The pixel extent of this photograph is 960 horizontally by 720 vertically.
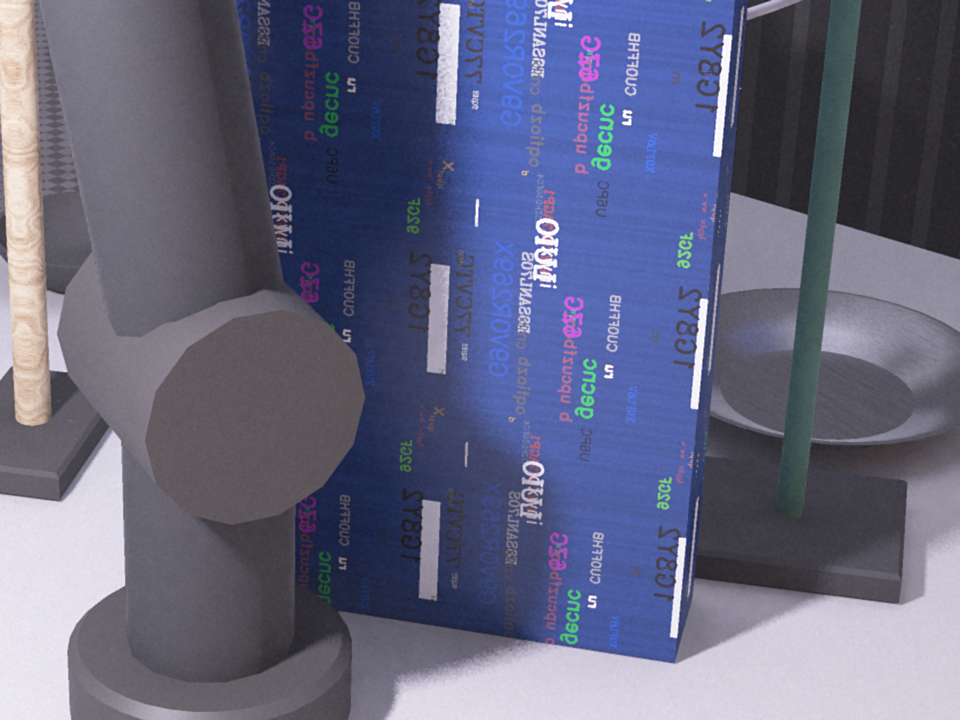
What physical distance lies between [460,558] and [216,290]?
0.690 ft

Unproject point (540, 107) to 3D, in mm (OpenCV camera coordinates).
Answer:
(23, -94, 930)

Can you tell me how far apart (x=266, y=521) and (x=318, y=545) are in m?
0.122

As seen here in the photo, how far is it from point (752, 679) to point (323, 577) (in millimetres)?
183

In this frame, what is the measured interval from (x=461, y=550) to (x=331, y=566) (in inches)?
2.27

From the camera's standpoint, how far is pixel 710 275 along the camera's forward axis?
0.947 m

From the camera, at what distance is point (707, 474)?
44.79 inches

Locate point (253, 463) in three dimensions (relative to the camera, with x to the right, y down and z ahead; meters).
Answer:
(-0.081, 0.037, 0.884)

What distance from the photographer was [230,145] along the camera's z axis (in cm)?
84.5

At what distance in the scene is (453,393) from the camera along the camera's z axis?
991 millimetres

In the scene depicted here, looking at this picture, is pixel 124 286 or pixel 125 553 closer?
pixel 124 286

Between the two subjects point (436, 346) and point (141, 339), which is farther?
point (436, 346)

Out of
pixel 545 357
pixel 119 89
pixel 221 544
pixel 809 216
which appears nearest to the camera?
pixel 119 89

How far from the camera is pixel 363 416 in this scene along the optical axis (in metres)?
1.005

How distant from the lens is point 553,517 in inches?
39.60

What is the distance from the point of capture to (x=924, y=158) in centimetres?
160.6

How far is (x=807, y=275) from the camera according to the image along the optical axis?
1.053m
